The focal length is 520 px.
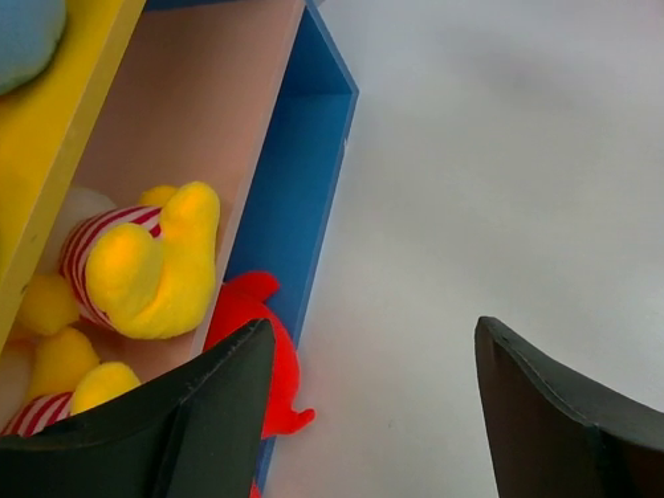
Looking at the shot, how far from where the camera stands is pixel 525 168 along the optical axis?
45.1 centimetres

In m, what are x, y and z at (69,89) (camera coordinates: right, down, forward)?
(-0.128, -0.078, 0.263)

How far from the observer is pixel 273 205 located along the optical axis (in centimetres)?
52.7

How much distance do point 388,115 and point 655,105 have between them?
0.796 feet

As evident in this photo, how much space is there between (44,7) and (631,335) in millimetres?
417

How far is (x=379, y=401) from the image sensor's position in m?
0.422

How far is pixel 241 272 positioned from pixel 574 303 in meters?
0.301

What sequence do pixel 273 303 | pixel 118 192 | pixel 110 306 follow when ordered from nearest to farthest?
pixel 110 306
pixel 118 192
pixel 273 303

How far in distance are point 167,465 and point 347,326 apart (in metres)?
0.385

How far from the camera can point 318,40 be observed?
0.482 meters

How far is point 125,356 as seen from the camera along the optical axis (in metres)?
0.352

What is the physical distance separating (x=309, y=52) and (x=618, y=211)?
0.313m

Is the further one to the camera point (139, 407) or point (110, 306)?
point (110, 306)

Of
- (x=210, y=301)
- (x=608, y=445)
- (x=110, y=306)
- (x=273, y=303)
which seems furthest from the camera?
(x=273, y=303)

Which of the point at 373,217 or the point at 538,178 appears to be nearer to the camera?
the point at 538,178

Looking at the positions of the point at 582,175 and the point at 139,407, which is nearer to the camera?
the point at 139,407

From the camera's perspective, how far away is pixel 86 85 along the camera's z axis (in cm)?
26.0

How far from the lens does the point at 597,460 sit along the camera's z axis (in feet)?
0.209

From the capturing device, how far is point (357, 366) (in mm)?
442

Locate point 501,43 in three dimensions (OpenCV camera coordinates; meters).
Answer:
(0.170, -0.206, 0.512)

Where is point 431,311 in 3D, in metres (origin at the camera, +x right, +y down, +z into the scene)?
(0.085, 0.054, 0.435)

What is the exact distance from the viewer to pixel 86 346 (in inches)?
12.37

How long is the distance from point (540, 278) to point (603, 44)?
0.780 feet
